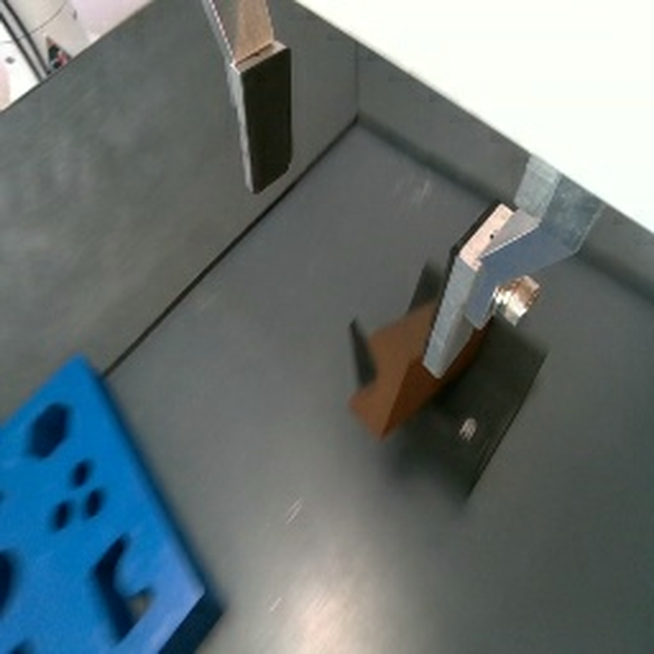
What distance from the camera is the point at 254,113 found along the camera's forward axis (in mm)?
150

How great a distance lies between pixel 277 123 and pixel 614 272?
1.223 feet

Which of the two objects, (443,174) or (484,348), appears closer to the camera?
(484,348)

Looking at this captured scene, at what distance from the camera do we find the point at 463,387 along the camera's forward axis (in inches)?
13.85

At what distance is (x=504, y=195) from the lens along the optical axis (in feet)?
1.412

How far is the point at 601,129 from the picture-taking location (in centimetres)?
6.1

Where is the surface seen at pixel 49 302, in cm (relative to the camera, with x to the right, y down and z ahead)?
(-27.5, -2.1, 40.4)

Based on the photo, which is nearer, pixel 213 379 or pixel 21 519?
pixel 21 519

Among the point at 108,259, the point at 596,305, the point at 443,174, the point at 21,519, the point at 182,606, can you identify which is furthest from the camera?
the point at 443,174

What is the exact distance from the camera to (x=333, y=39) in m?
0.517

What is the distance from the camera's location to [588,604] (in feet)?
0.907

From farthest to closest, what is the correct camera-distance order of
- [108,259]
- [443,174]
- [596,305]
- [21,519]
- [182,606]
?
[443,174], [108,259], [596,305], [21,519], [182,606]

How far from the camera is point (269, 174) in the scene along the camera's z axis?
0.554ft

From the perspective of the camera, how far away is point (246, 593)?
31.7cm

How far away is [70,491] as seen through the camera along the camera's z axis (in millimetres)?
324

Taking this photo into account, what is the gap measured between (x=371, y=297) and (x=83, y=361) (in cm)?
28.9

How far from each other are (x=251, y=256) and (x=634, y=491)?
395mm

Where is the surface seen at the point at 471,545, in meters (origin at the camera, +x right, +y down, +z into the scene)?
(0.116, 0.124, 0.304)

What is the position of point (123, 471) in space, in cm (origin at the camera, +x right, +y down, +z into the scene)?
(-16.0, 8.7, 32.5)

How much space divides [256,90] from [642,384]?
0.363 metres

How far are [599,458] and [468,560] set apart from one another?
0.403 feet
